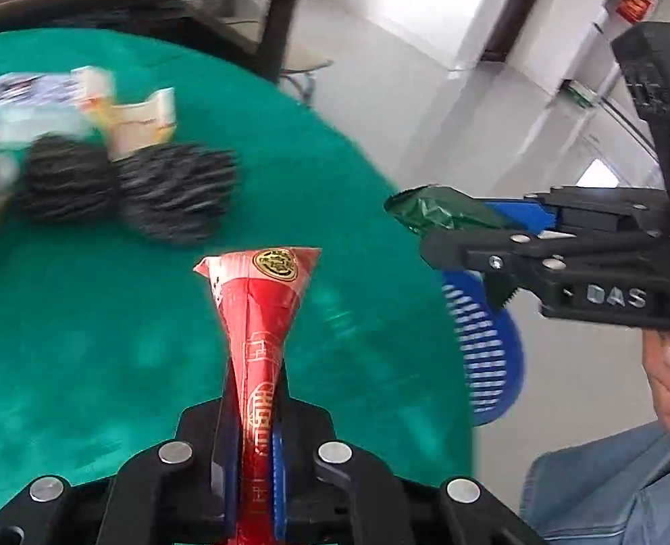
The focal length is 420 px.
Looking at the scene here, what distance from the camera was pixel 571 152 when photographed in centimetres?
214.8

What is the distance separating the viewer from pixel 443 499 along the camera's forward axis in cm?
6.9

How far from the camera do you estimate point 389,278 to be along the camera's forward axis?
0.808 ft

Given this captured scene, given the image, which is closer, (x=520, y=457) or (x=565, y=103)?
(x=520, y=457)

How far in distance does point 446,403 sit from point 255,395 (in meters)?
0.146

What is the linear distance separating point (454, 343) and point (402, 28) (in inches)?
97.25

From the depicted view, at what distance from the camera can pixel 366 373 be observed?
0.201 metres

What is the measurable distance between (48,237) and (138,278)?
0.058 meters

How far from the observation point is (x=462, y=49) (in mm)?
2069

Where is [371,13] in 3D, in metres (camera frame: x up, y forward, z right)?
(1.598, 2.230, 0.294)

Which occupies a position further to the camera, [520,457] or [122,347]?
[520,457]

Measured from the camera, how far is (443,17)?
1982 millimetres

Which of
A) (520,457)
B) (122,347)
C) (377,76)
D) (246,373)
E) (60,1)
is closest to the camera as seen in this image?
(246,373)

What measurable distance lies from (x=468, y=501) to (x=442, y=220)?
0.140 meters

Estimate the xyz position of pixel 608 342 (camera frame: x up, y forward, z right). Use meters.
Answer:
(-0.222, 1.155, 0.929)

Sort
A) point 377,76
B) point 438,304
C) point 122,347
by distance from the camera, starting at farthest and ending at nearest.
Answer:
point 377,76 > point 438,304 > point 122,347

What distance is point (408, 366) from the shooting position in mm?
212

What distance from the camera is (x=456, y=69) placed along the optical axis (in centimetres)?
219.3

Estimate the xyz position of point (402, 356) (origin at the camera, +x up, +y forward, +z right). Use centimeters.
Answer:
(-4.4, 21.5, 3.7)

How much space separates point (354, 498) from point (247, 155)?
0.816 ft

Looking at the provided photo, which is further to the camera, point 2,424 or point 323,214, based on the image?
point 323,214

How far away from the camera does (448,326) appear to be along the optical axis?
241 millimetres

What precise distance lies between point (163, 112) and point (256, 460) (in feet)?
0.819
